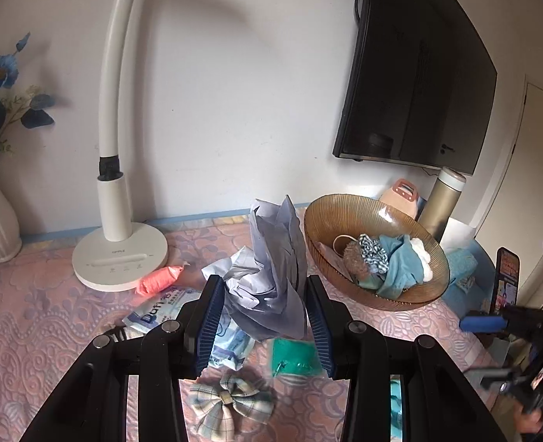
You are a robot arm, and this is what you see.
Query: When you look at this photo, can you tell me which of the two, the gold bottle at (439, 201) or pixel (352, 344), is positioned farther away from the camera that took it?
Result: gold bottle at (439, 201)
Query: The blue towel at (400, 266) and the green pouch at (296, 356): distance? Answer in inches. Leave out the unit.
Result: 7.8
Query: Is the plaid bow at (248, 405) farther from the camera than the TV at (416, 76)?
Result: No
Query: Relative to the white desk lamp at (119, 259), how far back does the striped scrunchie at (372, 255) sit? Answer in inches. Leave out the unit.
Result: 1.9
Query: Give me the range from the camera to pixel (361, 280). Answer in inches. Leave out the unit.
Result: 13.0
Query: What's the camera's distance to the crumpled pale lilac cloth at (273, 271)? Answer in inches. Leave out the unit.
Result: 3.9
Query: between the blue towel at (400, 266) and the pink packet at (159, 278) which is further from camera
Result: blue towel
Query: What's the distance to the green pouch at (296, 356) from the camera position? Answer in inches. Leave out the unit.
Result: 8.4
